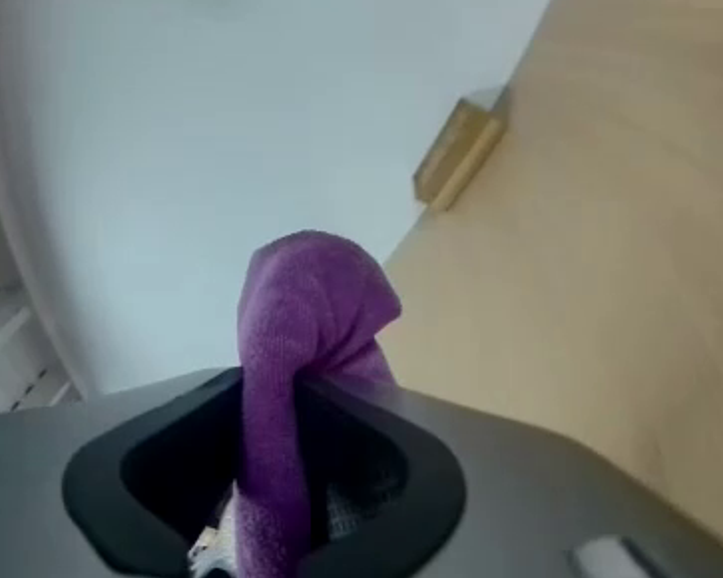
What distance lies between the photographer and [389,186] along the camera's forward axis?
76.6cm

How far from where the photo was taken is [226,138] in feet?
2.227

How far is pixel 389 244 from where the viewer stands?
0.896m

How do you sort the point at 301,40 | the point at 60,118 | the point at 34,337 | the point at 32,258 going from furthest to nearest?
the point at 34,337 > the point at 32,258 > the point at 60,118 > the point at 301,40

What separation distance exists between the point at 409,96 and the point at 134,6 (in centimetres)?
74.6

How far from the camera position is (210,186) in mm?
784

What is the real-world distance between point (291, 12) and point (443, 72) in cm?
35.8

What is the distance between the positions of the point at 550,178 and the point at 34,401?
4.044 metres

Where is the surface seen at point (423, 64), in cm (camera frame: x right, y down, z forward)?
(16.0, -46.5, 55.5)

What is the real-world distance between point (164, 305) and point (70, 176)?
720 mm

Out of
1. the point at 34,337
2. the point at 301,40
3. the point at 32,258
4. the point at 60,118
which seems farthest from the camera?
the point at 34,337

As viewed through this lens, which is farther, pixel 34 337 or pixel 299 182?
pixel 34 337

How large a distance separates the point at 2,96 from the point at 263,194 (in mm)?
1233

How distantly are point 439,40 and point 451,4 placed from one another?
79 millimetres

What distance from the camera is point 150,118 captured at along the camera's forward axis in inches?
24.64

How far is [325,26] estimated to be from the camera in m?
0.495

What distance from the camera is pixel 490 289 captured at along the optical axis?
45.8 cm

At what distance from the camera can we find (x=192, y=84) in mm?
569

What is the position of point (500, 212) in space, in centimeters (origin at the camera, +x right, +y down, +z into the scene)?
(23.5, -11.7, 49.6)

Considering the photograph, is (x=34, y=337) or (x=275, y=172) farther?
(x=34, y=337)

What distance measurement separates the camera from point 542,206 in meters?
0.407

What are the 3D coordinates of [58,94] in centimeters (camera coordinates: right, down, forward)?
(-97.6, -61.0, 53.4)

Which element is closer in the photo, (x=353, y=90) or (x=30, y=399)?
(x=353, y=90)
